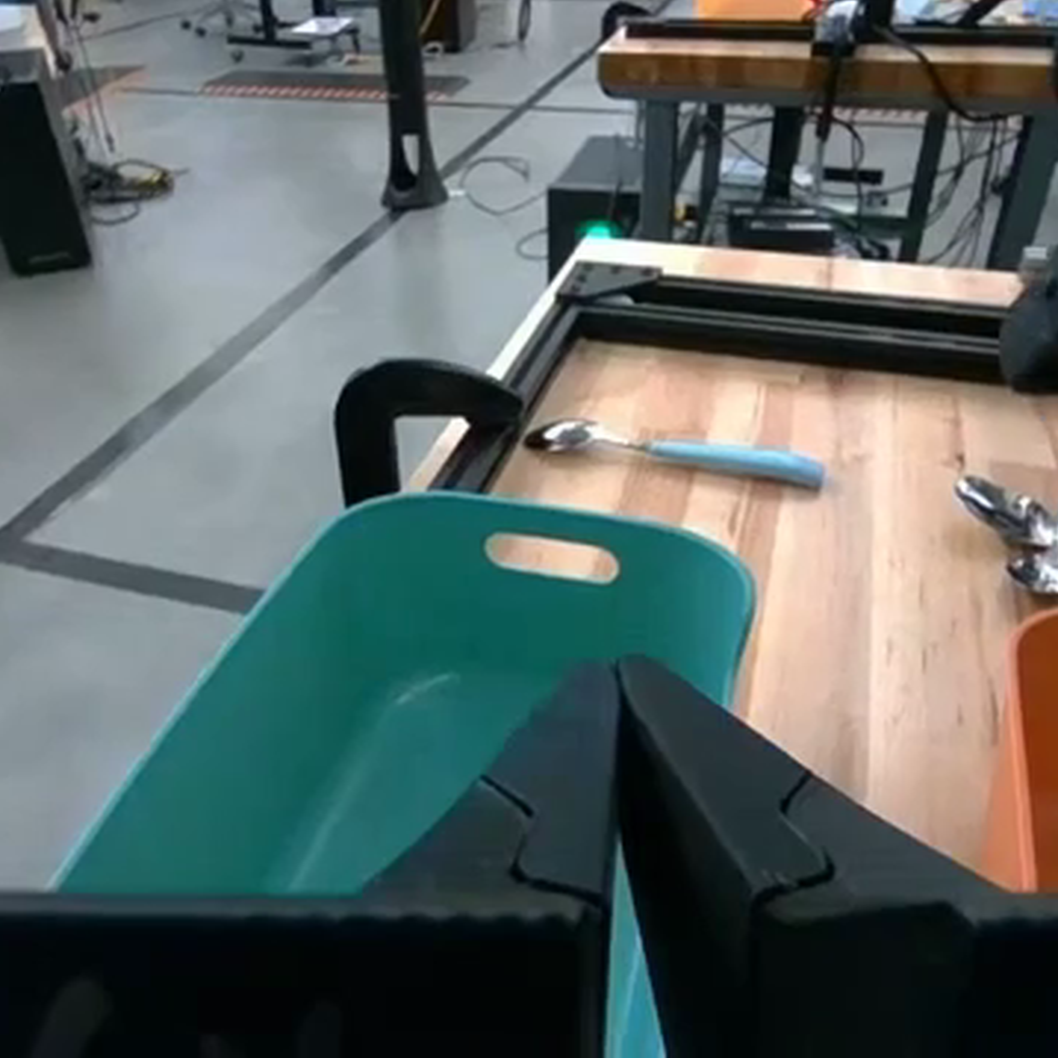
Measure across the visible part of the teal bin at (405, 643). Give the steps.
Physical size ~ 19.2 cm
Opposite edges: (90, 832), (685, 534)
Apparent size = sqrt((685 - 90)**2 + (832 - 534)**2) = 665 px
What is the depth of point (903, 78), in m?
1.392
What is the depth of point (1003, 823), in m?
0.237
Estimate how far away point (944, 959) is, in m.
0.040
